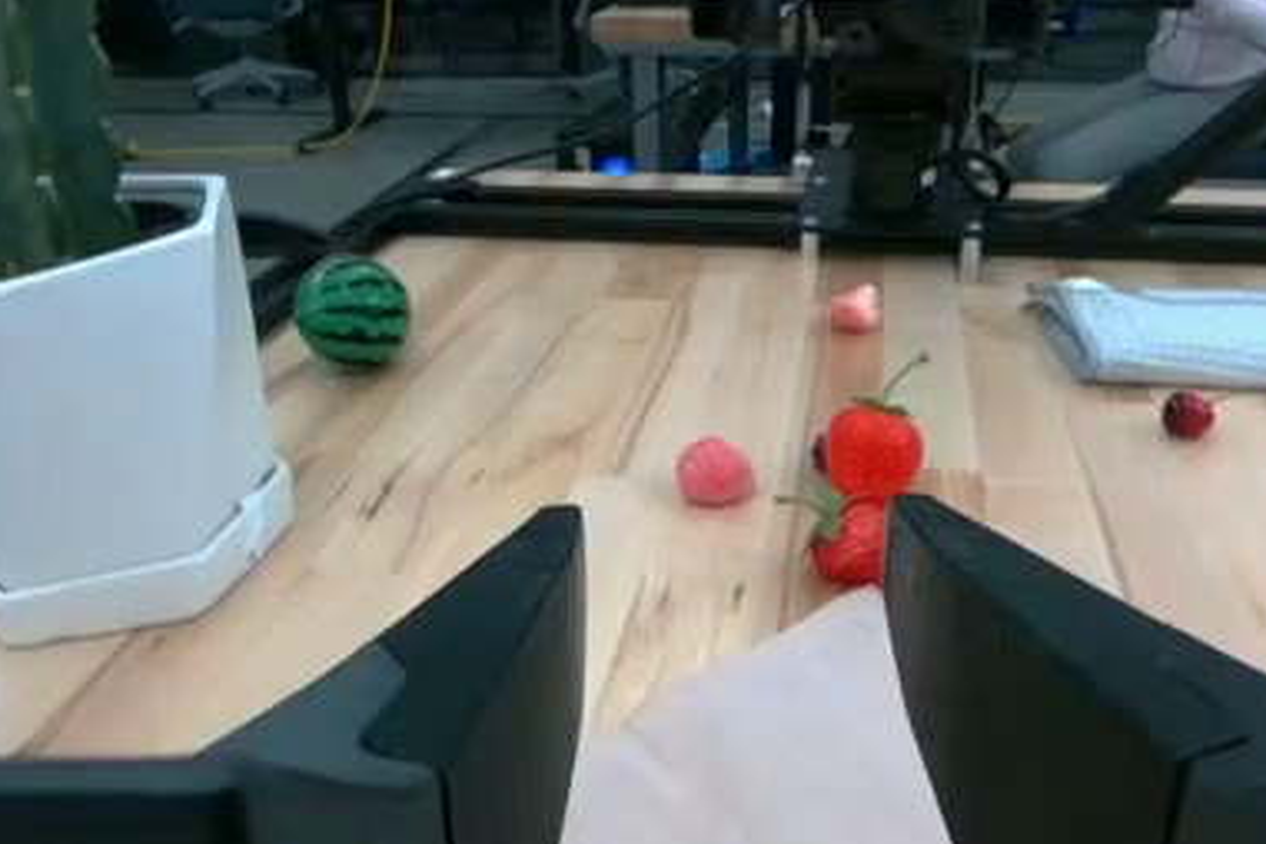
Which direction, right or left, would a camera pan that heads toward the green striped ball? left
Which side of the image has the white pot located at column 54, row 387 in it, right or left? left
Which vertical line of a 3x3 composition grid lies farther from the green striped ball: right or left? right
